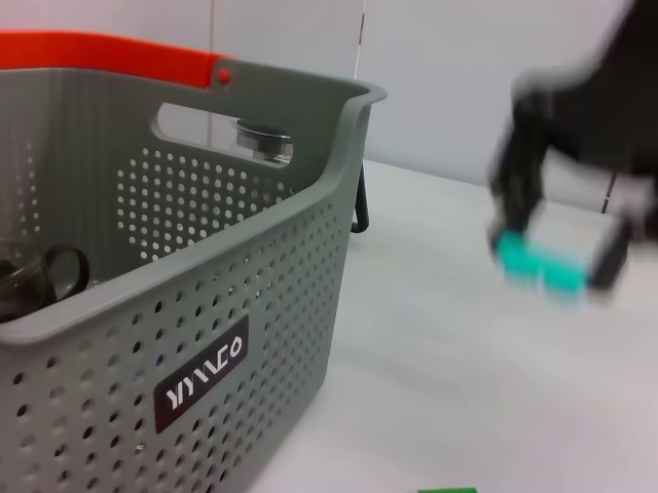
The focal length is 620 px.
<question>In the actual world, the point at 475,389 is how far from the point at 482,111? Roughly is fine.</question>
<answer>54 cm</answer>
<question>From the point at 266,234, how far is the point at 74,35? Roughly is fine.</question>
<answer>26 cm</answer>
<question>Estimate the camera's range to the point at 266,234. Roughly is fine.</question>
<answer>25 cm</answer>
